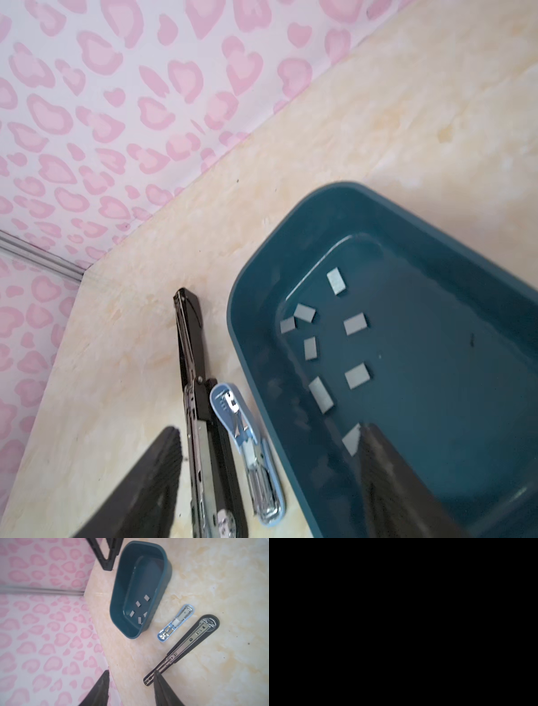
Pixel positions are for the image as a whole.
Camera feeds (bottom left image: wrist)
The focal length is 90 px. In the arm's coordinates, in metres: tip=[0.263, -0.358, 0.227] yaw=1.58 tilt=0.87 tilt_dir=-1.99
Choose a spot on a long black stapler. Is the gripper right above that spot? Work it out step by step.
Long black stapler: pixel (189, 639)
Going straight down, the gripper lands at: (187, 636)
Gap right in the image ≈ 0.004 m
Gap up in the image ≈ -0.006 m
Image right, in the arm's axes = (cos(yaw), sin(yaw)) = (cos(1.58), sin(1.58)) = (-0.009, 1.000)
Image up, in the arm's axes = (-sin(yaw), cos(yaw)) = (-1.000, -0.009)
Move = gap right × image right + gap up × image up = 0.004 × (-0.009, 1.000) + (-0.006) × (-1.000, -0.009) = (0.006, 0.004) m
Target = tip + move = (0.263, -0.358) + (0.006, 0.004) = (0.269, -0.354) m
Length of the move = √(0.006² + 0.004²) = 0.007 m
Lined up (within 0.02 m)? 0.007 < 0.02, so yes
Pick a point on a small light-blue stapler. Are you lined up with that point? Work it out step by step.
Small light-blue stapler: pixel (176, 622)
Going straight down, the gripper lands at: (187, 636)
Gap right in the image ≈ -0.032 m
Gap up in the image ≈ 0.027 m
Image right, in the arm's axes = (cos(yaw), sin(yaw)) = (cos(1.58), sin(1.58)) = (-0.009, 1.000)
Image up, in the arm's axes = (-sin(yaw), cos(yaw)) = (-1.000, -0.009)
Move = gap right × image right + gap up × image up = -0.032 × (-0.009, 1.000) + 0.027 × (-1.000, -0.009) = (-0.027, -0.032) m
Target = tip + move = (0.263, -0.358) + (-0.027, -0.032) = (0.236, -0.390) m
Length of the move = √((-0.027)² + (-0.032)²) = 0.042 m
Lined up (within 0.02 m)? 0.042 ≥ 0.02, so no
